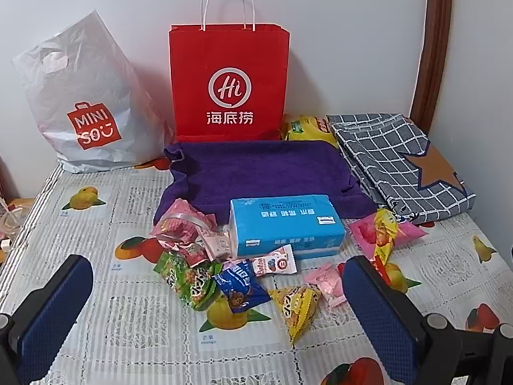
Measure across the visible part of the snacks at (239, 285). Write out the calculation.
Actual size ≈ 4.6 cm
Opposite edges: (223, 295), (255, 276)
Size in the image = sqrt((255 - 223)^2 + (295 - 276)^2) = 37 px
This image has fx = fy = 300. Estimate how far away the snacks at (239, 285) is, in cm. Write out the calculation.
Distance from the camera = focal length * actual size / size in the image = 300 * 4.6 / 37 = 37.3 cm
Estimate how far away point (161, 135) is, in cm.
62.3
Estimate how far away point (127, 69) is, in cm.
52.4
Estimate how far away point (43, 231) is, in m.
0.445
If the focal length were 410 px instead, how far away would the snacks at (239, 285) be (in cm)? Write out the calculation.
Distance from the camera = focal length * actual size / size in the image = 410 * 4.6 / 37 = 51.0 cm
